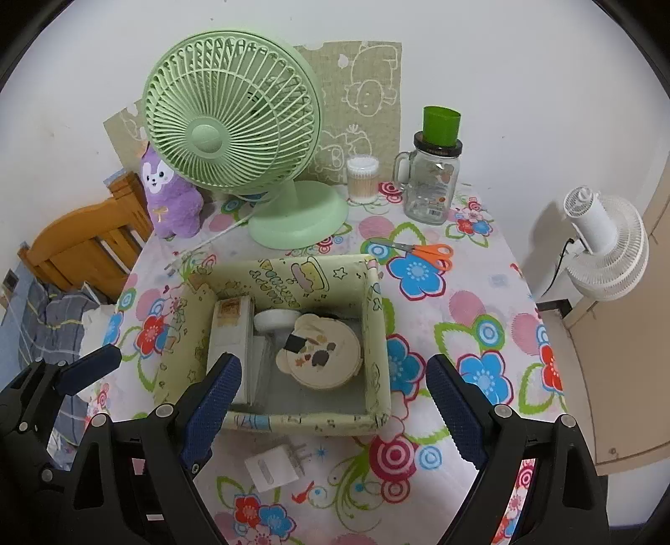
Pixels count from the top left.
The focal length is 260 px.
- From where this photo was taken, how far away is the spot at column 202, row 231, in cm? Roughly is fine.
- Roughly 45 cm from the viewpoint.
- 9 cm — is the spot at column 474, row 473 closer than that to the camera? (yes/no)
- no
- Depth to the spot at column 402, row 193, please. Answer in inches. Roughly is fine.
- That's 18 in.
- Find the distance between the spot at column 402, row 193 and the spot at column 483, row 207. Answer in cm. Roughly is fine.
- Straight line: 16 cm.
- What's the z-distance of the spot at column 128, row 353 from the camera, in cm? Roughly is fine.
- About 30 cm from the camera.
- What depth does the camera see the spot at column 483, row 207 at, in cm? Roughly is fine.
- I'd estimate 42 cm.
